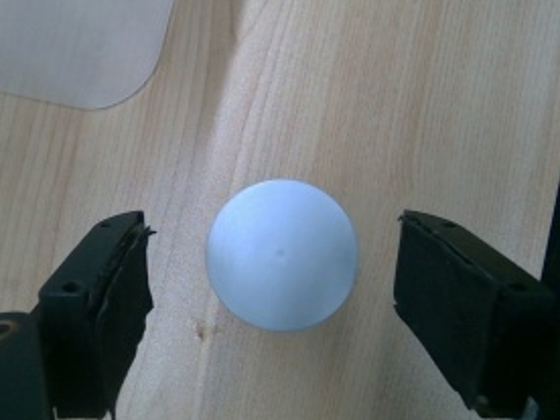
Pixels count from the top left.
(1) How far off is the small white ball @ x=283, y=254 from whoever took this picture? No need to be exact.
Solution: about 12 cm
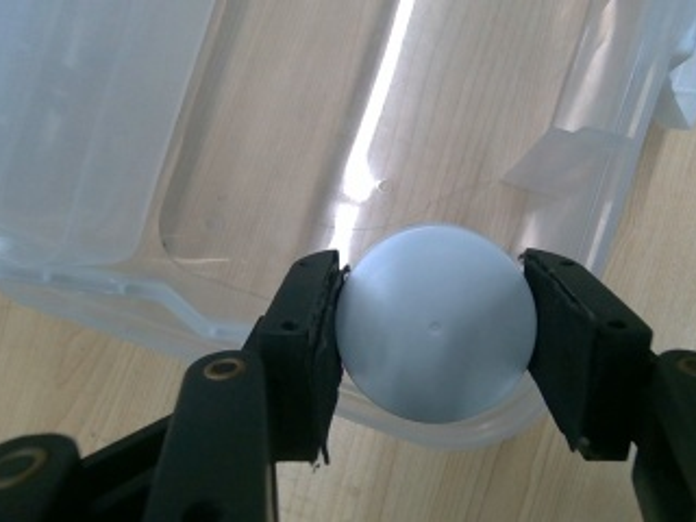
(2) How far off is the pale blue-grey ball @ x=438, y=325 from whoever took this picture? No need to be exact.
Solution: about 8 cm
